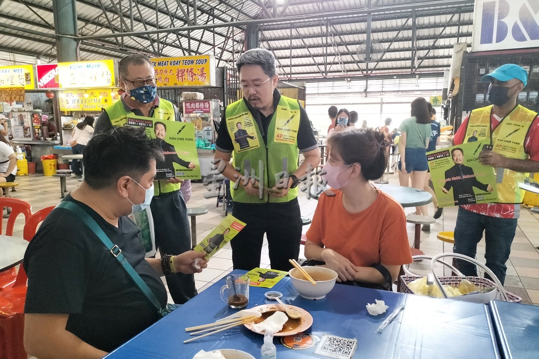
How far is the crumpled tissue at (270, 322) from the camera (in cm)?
105.1
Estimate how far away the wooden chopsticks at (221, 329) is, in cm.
104.8
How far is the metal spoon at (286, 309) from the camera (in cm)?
111.6
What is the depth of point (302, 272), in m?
1.324
